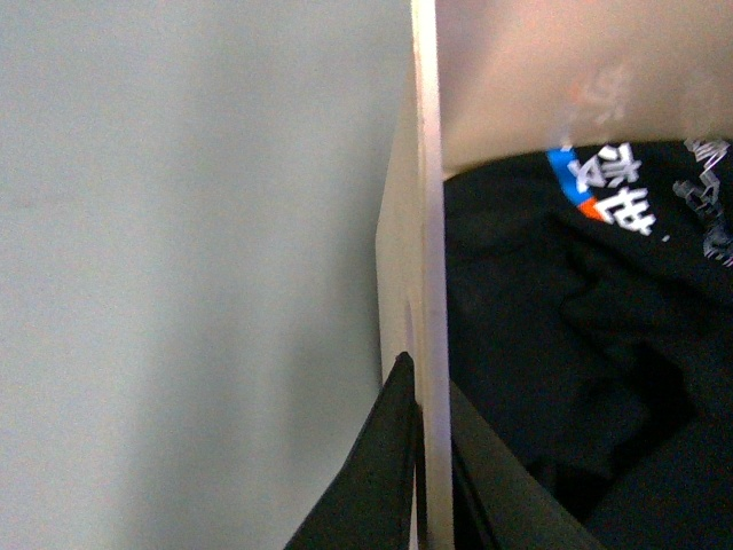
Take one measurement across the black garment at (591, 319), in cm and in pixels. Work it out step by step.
Real size ≈ 20.2 cm
Opposite edges: (588, 147), (596, 504)
Apparent size = √((596 - 588)² + (504 - 147)²) = 357 px
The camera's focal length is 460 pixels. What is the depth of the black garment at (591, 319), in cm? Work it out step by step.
Depth = focal length × real size / apparent size = 460 × 20.2 / 357 = 26.0 cm
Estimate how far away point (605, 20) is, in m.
0.173
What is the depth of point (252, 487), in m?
0.294
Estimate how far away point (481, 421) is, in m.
0.077
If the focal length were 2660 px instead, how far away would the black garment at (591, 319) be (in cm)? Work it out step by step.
Depth = focal length × real size / apparent size = 2660 × 20.2 / 357 = 150.5 cm
